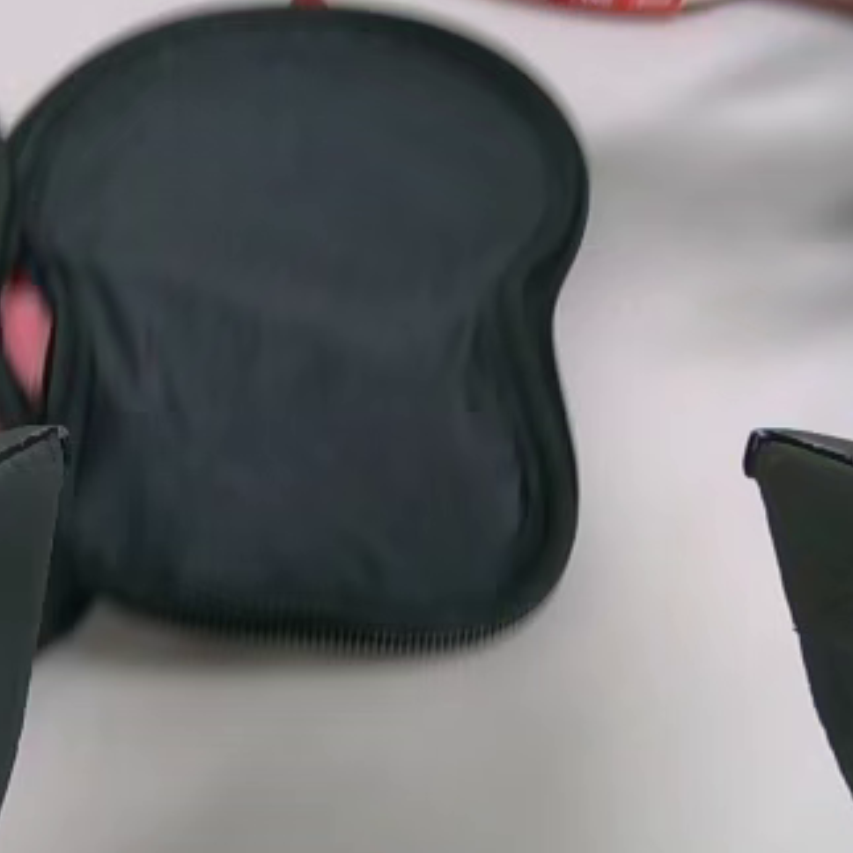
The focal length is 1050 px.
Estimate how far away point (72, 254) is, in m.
0.27
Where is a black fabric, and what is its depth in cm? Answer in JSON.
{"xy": [294, 223], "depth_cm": 28.5}
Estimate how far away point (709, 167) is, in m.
0.32
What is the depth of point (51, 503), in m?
0.10
